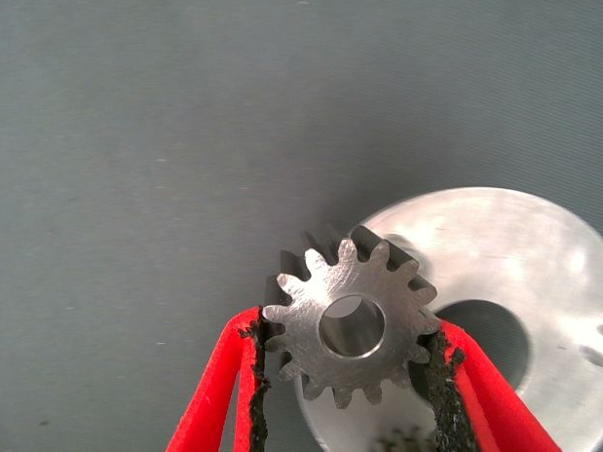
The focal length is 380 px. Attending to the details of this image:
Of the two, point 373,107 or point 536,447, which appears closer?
point 536,447

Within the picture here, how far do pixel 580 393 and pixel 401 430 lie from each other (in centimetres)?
7.2

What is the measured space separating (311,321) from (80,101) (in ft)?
0.396

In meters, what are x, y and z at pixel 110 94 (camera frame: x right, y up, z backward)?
(-0.070, 0.048, -0.140)

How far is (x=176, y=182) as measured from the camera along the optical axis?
0.144 meters

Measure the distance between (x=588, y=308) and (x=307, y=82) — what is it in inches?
5.37

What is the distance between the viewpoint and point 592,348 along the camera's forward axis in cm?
14.0

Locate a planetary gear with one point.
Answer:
(351, 329)

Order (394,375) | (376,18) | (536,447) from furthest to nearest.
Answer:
(376,18) → (394,375) → (536,447)

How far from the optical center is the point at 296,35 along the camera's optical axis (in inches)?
5.36

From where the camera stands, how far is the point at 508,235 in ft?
0.452

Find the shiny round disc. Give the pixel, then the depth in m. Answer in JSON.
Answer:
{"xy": [516, 244], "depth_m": 0.138}

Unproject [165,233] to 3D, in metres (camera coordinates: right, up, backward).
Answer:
(-0.052, -0.003, -0.146)

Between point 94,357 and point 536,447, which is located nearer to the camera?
point 536,447

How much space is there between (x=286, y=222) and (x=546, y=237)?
9.7 centimetres

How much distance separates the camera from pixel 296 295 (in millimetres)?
84

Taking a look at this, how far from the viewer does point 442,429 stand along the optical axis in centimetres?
7.8

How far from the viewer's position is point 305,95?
0.456 feet

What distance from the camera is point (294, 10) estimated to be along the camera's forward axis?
0.443 ft
